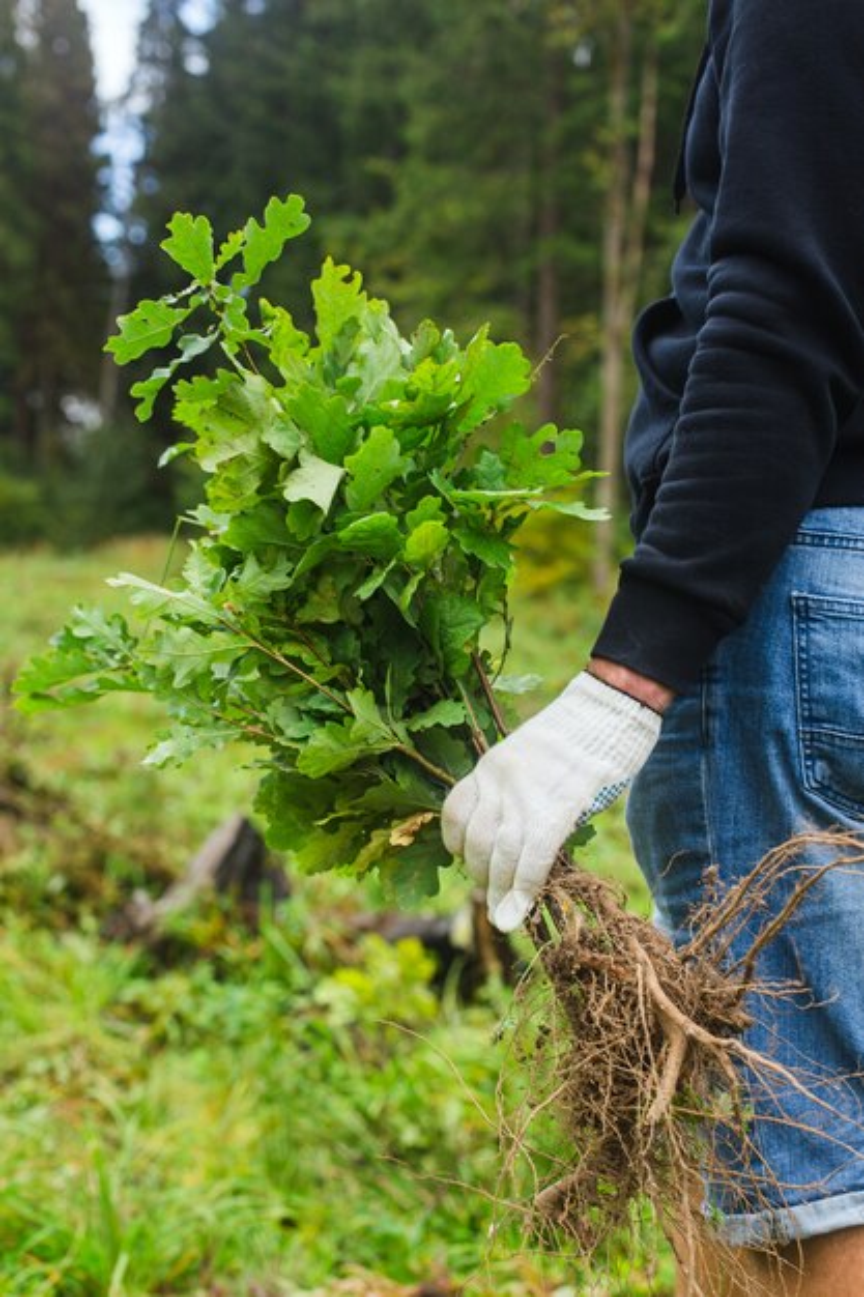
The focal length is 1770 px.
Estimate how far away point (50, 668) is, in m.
1.324
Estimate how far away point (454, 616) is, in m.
1.271
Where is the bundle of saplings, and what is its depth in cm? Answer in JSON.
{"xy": [398, 676], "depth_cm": 129.0}
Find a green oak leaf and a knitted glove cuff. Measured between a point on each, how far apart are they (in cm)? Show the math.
Green oak leaf: pixel (270, 237), depth ≈ 126.3 cm
Knitted glove cuff: pixel (610, 724), depth ≈ 117.0 cm
Offset across the image ≈ 41.4 cm
Depth offset = 126.3 − 117.0 = 9.3 cm
Straight-line distance = √(offset across the image² + depth offset²) = √(41.4² + 9.3²) = 42.4 cm
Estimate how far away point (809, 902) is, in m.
1.175
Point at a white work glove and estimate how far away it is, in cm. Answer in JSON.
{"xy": [543, 790], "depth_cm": 117.8}
